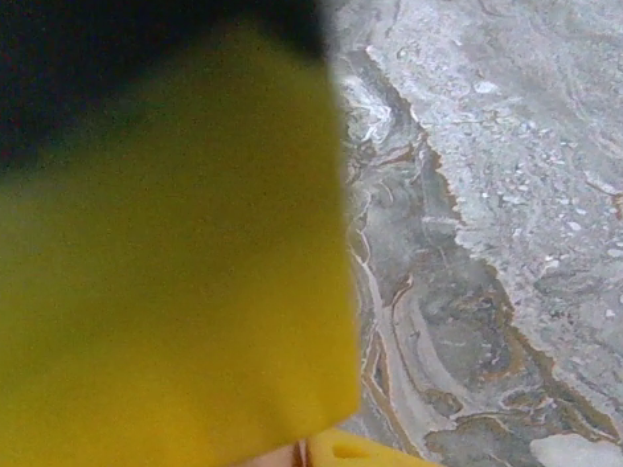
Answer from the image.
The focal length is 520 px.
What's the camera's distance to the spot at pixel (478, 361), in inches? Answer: About 5.5 inches
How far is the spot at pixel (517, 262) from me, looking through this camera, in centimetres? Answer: About 16.4 centimetres
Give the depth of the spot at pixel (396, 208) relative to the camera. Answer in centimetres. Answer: About 19.4 centimetres
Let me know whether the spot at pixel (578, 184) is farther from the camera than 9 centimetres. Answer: Yes
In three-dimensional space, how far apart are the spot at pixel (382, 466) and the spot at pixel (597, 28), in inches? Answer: About 10.7 inches
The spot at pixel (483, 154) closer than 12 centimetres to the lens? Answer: No
